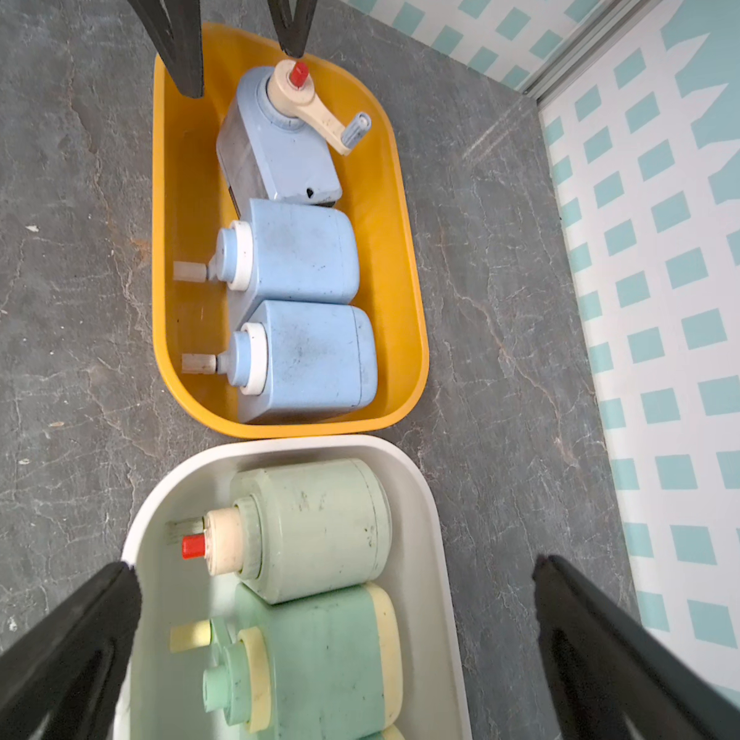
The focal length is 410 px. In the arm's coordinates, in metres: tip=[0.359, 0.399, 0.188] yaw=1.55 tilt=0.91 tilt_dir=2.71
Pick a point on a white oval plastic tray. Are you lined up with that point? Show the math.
White oval plastic tray: pixel (158, 710)
Going straight down, the gripper lands at: (229, 559)
Gap right in the image ≈ -0.012 m
Gap up in the image ≈ -0.070 m
Image right, in the arm's axes = (cos(yaw), sin(yaw)) = (cos(1.55), sin(1.55)) = (0.021, 1.000)
Image up, in the arm's axes = (-sin(yaw), cos(yaw)) = (-1.000, 0.021)
Move = gap right × image right + gap up × image up = -0.012 × (0.021, 1.000) + (-0.070) × (-1.000, 0.021) = (0.070, -0.013) m
New position = tip + move = (0.359, 0.399) + (0.070, -0.013) = (0.429, 0.386) m
Length of the move = √(0.070² + (-0.013)²) = 0.071 m
Lined up (within 0.02 m)? 0.071 ≥ 0.02, so no
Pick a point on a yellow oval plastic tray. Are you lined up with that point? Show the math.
Yellow oval plastic tray: pixel (190, 196)
Going straight down, the gripper lands at: (229, 559)
Gap right in the image ≈ -0.030 m
Gap up in the image ≈ 0.213 m
Image right, in the arm's axes = (cos(yaw), sin(yaw)) = (cos(1.55), sin(1.55)) = (0.021, 1.000)
Image up, in the arm's axes = (-sin(yaw), cos(yaw)) = (-1.000, 0.021)
Move = gap right × image right + gap up × image up = -0.030 × (0.021, 1.000) + 0.213 × (-1.000, 0.021) = (-0.214, -0.026) m
New position = tip + move = (0.359, 0.399) + (-0.214, -0.026) = (0.145, 0.373) m
Length of the move = √((-0.214)² + (-0.026)²) = 0.216 m
Lined up (within 0.02 m)? 0.216 ≥ 0.02, so no
